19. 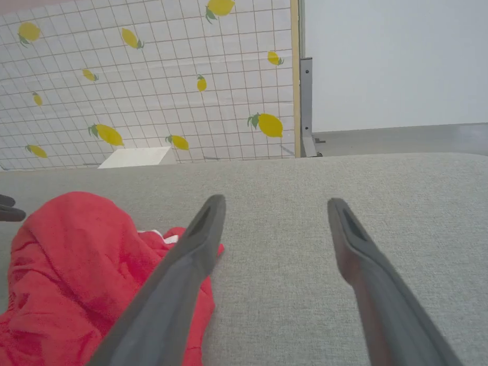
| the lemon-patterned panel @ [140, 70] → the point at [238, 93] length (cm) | 31.3 |
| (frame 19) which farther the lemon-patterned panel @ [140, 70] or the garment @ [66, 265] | lemon-patterned panel |
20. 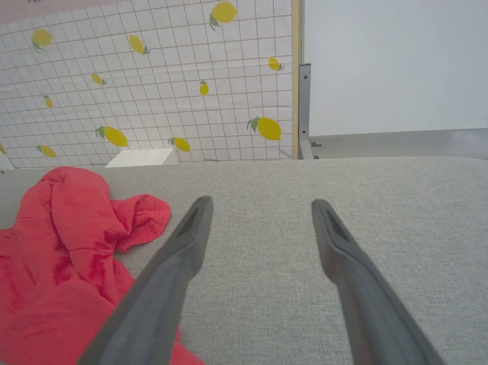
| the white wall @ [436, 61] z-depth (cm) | 84.3 |
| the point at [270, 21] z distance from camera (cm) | 69.6 |
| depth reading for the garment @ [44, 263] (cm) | 23.6 |
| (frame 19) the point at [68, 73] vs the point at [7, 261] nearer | point at [7, 261] |
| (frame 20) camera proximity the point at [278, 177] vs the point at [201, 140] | point at [278, 177] |
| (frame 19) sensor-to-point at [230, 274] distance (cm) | 24.1 |
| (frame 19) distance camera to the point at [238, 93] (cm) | 83.4 |
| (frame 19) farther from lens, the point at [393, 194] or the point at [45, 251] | point at [393, 194] |
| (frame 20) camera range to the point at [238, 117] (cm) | 87.5 |
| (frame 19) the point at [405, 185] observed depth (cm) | 30.9 |
